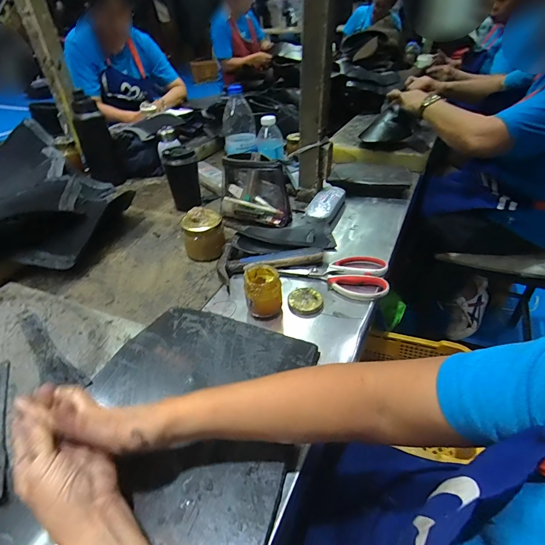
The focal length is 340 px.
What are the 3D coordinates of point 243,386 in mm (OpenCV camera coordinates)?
(-28, 111, 332)

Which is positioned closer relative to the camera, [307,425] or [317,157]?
[307,425]

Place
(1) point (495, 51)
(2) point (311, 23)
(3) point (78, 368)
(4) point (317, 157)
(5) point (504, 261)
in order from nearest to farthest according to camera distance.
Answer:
(3) point (78, 368), (2) point (311, 23), (4) point (317, 157), (5) point (504, 261), (1) point (495, 51)

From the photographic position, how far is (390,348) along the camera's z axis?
1.09 metres

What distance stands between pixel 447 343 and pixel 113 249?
3.104ft

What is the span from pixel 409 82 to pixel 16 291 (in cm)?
113.5

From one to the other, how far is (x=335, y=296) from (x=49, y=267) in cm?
55.8

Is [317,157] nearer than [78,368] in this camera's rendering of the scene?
No

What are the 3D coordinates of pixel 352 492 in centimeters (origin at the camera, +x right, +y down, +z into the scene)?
(11.1, 30.7, 47.2)

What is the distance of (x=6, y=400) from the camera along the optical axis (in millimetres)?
420

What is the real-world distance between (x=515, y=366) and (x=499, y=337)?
5.161ft

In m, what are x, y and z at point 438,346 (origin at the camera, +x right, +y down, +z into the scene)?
(0.503, 0.225, 1.026)

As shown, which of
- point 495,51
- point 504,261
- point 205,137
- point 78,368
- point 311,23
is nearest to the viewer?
point 78,368

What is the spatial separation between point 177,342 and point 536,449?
39.1 centimetres

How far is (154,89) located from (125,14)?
320 mm

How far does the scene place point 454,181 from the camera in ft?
3.52

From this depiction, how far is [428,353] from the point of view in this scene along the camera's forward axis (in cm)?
106.1

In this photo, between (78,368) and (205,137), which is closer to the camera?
(78,368)

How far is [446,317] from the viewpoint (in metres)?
1.32

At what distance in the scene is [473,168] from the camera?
1.02m

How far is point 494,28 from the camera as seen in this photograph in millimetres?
1610

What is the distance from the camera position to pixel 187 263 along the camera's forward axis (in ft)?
2.29

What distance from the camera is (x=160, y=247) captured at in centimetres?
75.9
